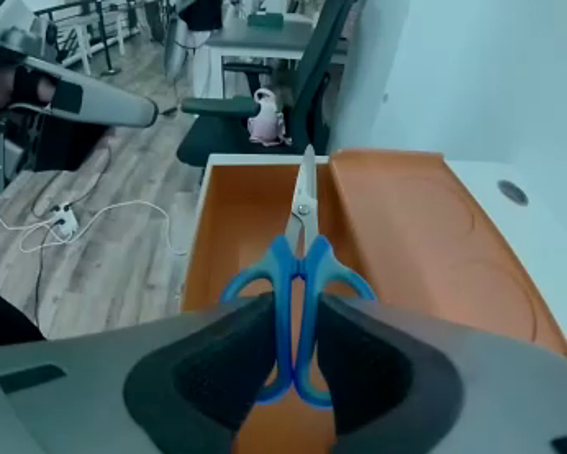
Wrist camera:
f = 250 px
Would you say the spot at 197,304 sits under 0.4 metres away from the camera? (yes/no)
Yes.
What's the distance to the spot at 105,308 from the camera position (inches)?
38.1 inches.
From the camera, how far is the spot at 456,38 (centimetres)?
45.8 centimetres.
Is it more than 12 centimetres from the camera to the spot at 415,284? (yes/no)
Yes.
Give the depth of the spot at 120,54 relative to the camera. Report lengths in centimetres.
342.0 centimetres.
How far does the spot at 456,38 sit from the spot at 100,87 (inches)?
31.3 inches.
